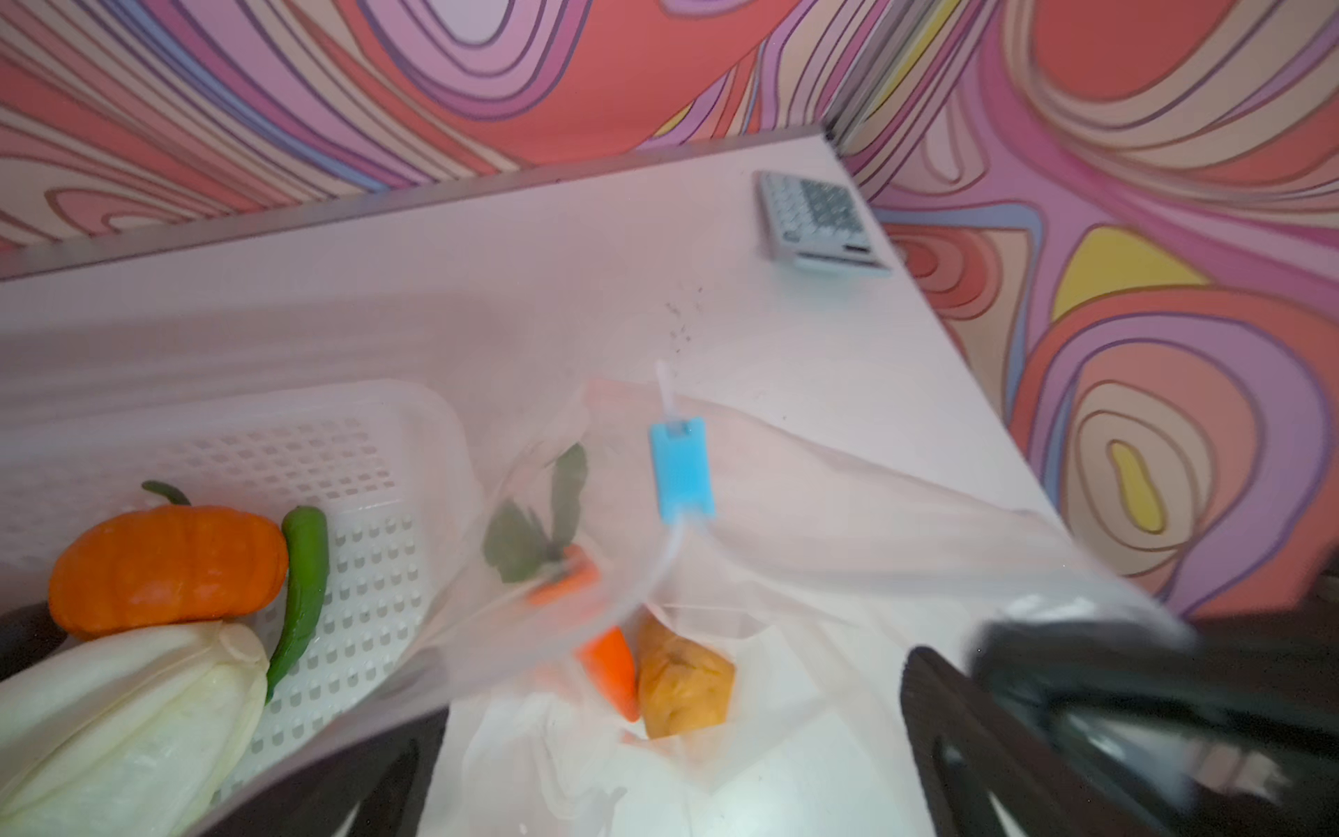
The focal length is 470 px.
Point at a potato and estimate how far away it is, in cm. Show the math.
Location: (684, 689)
Opposite edges: (635, 676), (735, 676)
Apparent size = 735 - 635 = 100 px
Real size ≈ 6.5 cm
Depth = focal length × real size / apparent size = 470 × 6.5 / 100 = 30.6 cm
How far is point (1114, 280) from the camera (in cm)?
44.2
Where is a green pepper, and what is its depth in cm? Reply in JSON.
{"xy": [304, 579], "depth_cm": 27.2}
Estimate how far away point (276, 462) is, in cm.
25.7
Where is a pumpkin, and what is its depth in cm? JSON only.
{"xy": [166, 569], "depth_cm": 21.8}
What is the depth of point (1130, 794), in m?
0.086
